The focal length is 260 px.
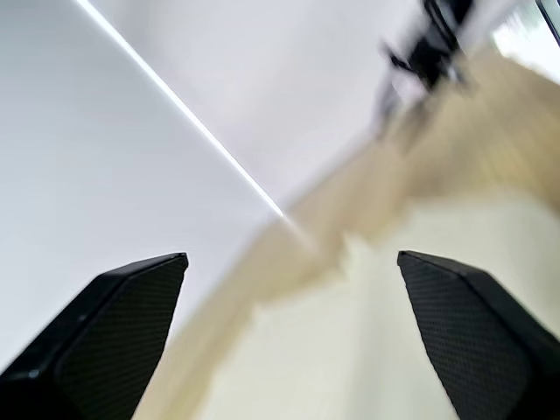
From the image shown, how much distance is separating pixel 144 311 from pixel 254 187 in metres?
1.037

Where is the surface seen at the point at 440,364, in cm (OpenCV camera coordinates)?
(4.4, 3.9, 7.6)

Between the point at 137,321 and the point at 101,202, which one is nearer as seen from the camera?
the point at 137,321

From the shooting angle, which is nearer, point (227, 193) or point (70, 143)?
point (70, 143)

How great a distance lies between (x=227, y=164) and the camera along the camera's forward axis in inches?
40.45

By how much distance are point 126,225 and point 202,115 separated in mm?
525

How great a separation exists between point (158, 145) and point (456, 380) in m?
0.943

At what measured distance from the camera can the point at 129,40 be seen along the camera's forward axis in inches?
36.03

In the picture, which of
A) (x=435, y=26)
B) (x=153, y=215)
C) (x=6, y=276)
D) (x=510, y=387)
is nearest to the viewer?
(x=510, y=387)

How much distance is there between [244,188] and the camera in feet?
3.429

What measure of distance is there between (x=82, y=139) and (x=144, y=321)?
842 mm

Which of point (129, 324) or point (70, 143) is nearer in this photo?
point (129, 324)

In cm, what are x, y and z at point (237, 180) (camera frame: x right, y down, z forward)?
(-18.5, -17.9, 103.8)

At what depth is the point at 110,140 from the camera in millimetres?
751

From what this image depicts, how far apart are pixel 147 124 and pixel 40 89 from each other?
261 mm

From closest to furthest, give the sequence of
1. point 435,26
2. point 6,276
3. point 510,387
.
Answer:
1. point 510,387
2. point 435,26
3. point 6,276

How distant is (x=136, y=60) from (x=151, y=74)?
63 millimetres

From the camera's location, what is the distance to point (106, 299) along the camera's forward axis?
0.060m

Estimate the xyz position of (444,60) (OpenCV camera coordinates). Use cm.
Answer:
(17.2, -17.8, 28.5)

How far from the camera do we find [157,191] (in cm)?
78.5

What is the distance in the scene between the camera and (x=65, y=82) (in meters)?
0.729

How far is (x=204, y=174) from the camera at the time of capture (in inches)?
36.47

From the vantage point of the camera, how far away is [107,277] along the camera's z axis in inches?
2.59
